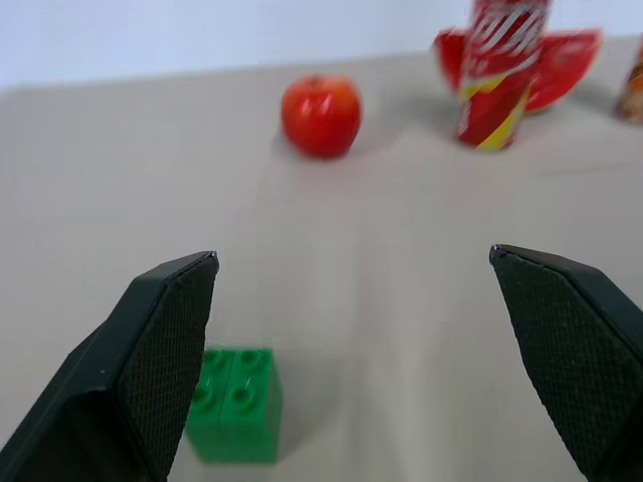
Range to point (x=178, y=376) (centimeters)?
It's 7.5 centimeters away.
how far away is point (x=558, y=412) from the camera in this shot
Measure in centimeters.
Point (x=558, y=412) sits about 7.6 centimeters away.
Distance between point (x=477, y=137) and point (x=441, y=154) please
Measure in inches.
Roughly 1.3 inches.
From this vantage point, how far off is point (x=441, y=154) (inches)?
13.7 inches from the camera.
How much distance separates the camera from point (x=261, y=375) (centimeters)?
14.8 centimeters.
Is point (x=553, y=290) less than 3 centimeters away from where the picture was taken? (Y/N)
N
